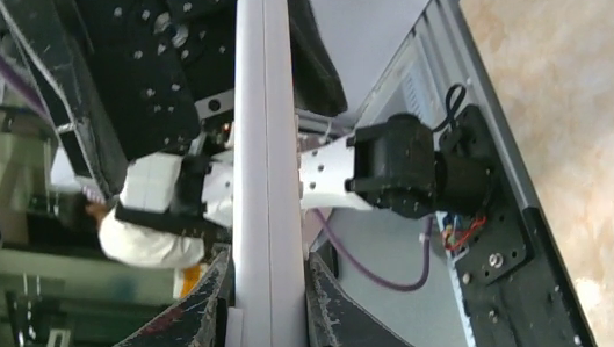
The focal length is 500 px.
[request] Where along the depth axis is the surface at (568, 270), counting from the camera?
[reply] 0.438 metres
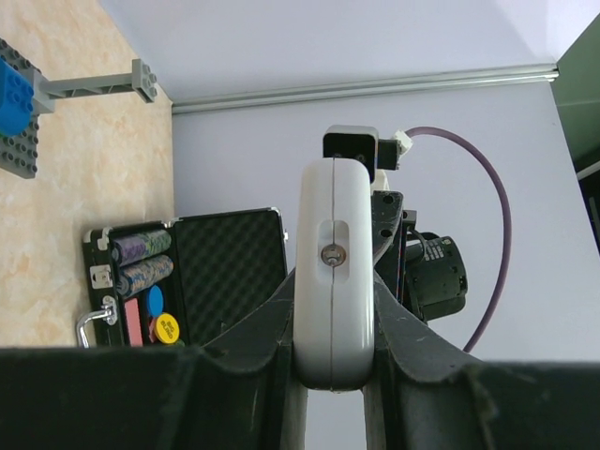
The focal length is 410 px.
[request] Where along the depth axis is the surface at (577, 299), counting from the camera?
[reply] 0.843 metres
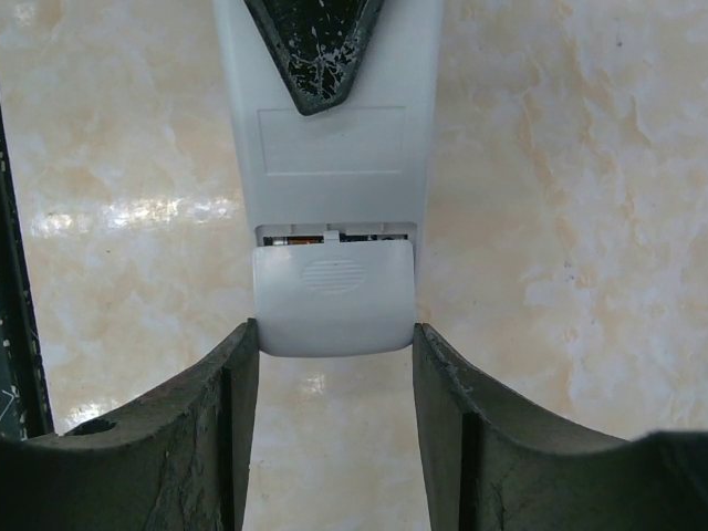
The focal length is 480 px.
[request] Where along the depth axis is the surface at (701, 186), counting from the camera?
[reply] 0.260 metres
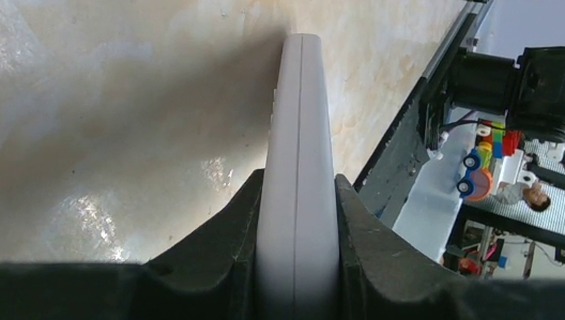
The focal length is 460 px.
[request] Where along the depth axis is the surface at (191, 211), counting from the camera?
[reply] 0.171 metres
